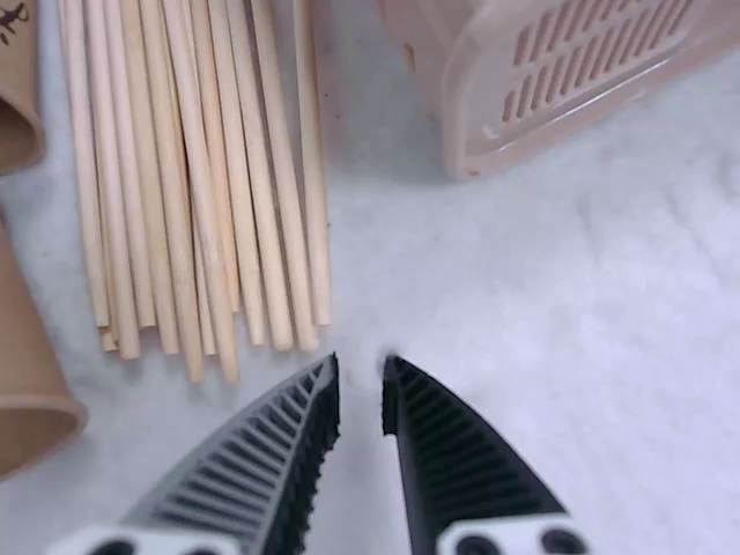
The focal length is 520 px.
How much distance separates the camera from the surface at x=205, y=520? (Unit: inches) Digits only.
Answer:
3
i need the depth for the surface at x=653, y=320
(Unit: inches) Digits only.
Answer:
6
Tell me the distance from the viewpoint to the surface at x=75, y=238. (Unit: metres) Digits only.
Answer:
0.19
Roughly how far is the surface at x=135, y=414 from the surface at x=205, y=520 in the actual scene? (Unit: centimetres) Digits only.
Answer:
11
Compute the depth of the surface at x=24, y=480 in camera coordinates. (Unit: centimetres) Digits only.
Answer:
18
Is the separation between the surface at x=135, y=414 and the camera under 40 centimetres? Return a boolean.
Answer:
True
